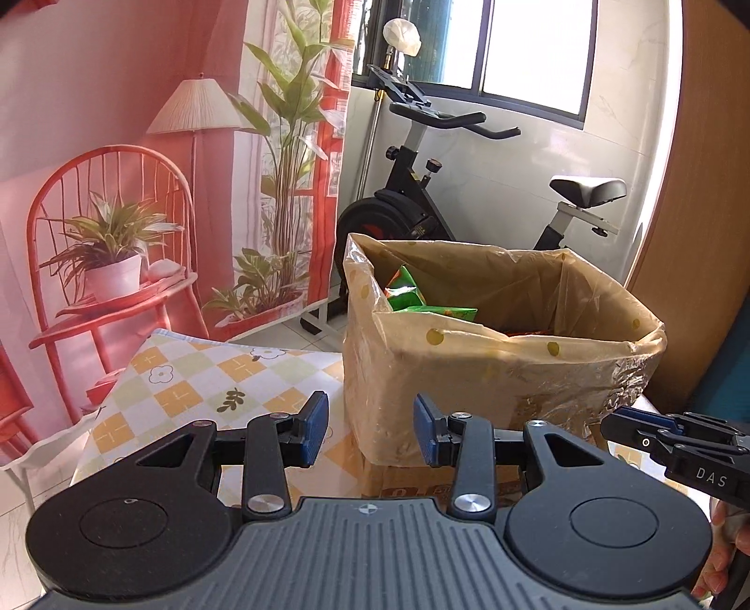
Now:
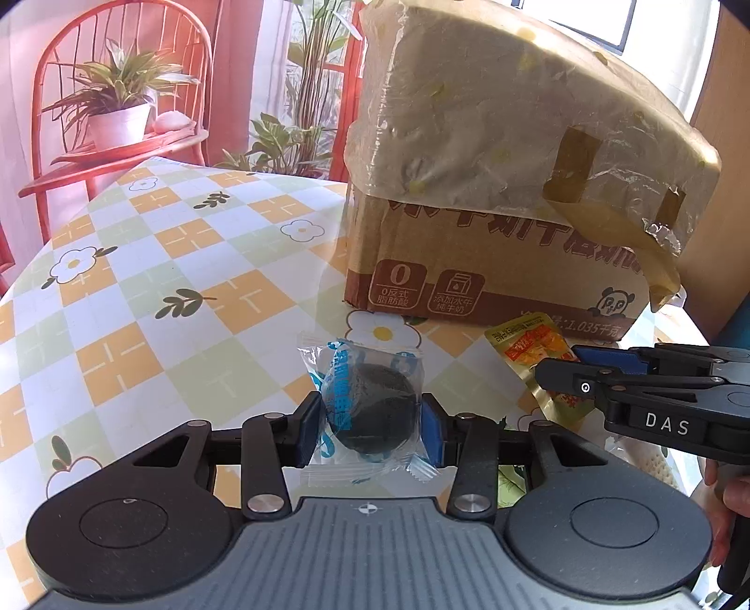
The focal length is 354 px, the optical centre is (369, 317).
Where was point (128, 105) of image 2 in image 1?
[121, 258]
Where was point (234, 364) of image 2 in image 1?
hidden
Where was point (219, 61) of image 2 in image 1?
[199, 204]
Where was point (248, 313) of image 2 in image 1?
hidden
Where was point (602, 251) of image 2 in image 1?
hidden
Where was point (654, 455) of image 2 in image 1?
hidden
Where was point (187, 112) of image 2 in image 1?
[176, 258]
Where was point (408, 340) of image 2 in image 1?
hidden
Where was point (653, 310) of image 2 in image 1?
hidden
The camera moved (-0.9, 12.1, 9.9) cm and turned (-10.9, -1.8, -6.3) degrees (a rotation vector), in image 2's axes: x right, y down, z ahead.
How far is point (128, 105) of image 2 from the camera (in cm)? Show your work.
In image 1: (121, 258)
Lens distortion: too large to triangulate
Estimated depth ~ 46.8 cm
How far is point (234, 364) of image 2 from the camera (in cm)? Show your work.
In image 1: hidden, so can't triangulate
Estimated depth ~ 20.4 cm
